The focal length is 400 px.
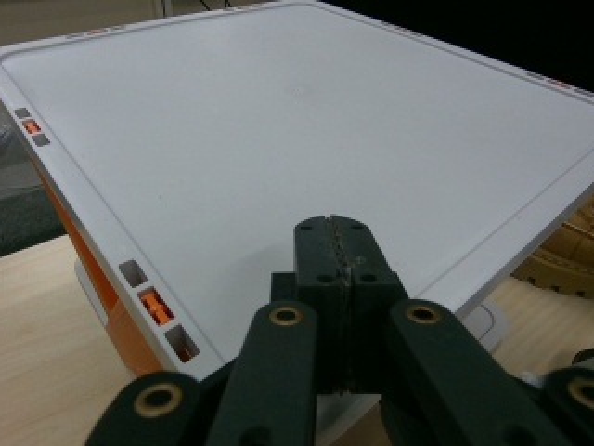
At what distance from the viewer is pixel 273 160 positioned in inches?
6.02

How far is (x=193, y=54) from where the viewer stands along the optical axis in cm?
22.5

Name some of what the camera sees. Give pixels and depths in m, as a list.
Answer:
- white plastic box lid [303, 121]: 0.176 m

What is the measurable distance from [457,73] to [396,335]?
198 millimetres

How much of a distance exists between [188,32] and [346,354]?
0.237 meters

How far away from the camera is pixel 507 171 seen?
15.3cm

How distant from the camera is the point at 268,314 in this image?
0.070 m

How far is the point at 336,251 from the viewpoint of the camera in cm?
8.7

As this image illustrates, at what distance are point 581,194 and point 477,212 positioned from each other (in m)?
0.044

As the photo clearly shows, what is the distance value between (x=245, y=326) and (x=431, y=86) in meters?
0.174

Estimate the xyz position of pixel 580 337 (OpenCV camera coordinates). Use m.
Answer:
(0.219, 0.088, 0.309)

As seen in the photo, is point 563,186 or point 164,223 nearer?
point 164,223

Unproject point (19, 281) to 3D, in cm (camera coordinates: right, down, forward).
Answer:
(-21.8, 4.6, 31.4)

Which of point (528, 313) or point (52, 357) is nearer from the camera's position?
point (52, 357)

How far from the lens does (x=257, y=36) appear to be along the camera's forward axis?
0.825ft

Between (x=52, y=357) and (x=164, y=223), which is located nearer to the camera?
(x=164, y=223)

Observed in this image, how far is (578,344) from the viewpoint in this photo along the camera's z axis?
30.4 cm

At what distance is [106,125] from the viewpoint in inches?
6.47
